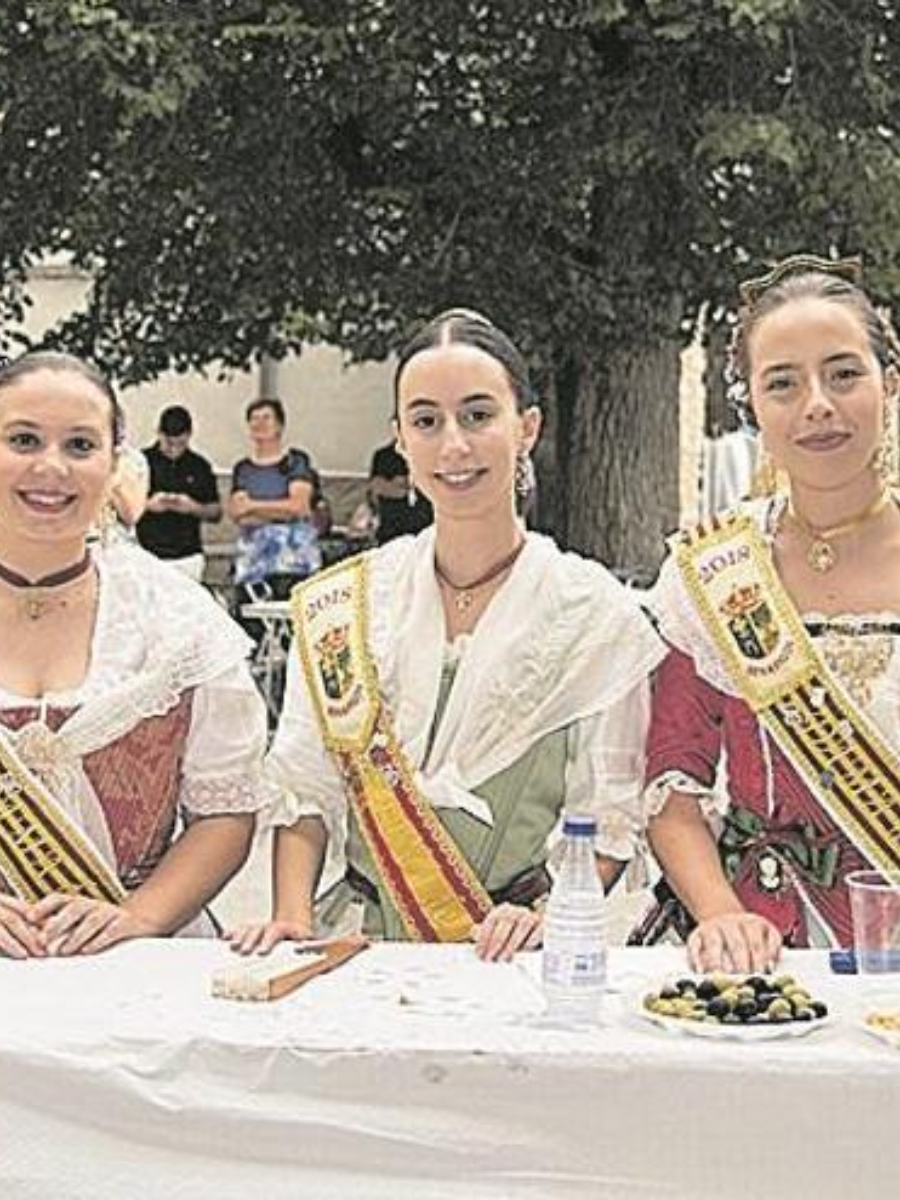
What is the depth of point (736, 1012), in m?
2.60
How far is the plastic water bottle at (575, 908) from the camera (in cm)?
271.5
